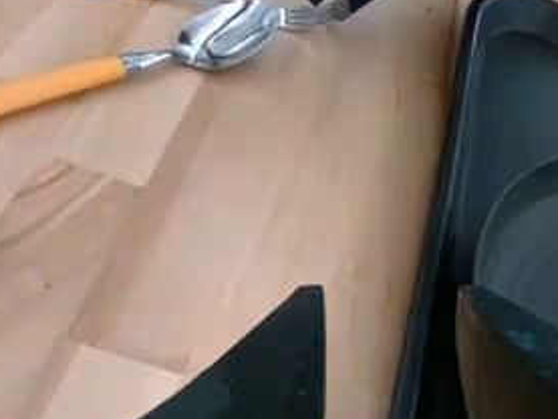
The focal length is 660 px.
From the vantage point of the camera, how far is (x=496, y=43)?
0.450m

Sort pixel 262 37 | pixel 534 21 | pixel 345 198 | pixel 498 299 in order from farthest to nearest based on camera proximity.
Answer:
pixel 534 21, pixel 262 37, pixel 345 198, pixel 498 299

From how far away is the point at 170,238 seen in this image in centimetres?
29.0

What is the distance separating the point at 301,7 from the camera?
0.419 metres

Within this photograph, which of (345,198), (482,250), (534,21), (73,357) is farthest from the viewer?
(534,21)

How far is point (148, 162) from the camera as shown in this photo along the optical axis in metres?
0.313

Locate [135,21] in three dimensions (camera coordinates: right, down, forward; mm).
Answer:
(-79, -106, 371)

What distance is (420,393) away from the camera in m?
0.251

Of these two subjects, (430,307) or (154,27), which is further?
(154,27)

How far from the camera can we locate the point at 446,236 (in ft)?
0.999

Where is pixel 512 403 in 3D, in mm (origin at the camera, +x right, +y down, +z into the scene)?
(30, 25, 82)

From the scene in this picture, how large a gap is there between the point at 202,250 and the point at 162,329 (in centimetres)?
4.1

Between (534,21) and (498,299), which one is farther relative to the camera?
(534,21)

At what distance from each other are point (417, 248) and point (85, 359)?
16.1 cm

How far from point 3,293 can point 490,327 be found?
21.6 cm

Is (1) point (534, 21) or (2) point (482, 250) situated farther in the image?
(1) point (534, 21)

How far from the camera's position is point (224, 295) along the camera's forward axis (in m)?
0.280

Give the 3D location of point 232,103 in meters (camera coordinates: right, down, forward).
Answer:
(-0.024, -0.056, 0.350)

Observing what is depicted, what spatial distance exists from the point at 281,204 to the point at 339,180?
0.037m

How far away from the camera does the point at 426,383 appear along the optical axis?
0.840 ft

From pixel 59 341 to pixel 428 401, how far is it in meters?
0.143

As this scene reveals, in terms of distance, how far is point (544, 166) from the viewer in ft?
1.077

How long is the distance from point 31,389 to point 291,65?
0.225m
